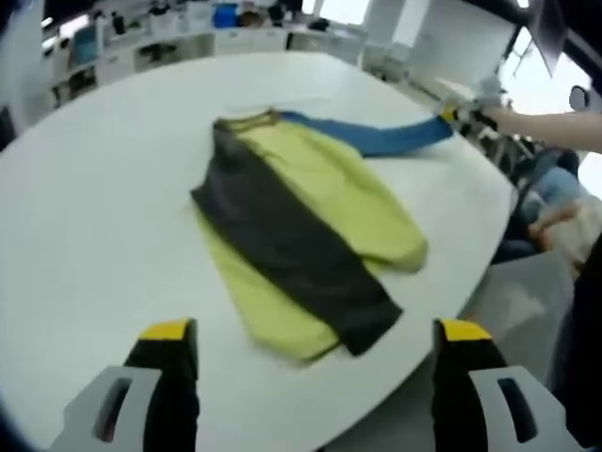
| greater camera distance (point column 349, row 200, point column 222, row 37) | point column 222, row 37 |
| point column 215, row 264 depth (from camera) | 0.251m |
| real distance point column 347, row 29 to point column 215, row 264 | 2.889m |
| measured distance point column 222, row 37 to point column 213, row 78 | 1.683m |
